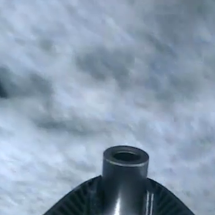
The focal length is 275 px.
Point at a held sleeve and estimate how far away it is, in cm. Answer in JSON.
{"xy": [124, 179], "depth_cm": 10.7}
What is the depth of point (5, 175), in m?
0.18
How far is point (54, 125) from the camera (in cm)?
16.1
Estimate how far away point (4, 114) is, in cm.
15.7
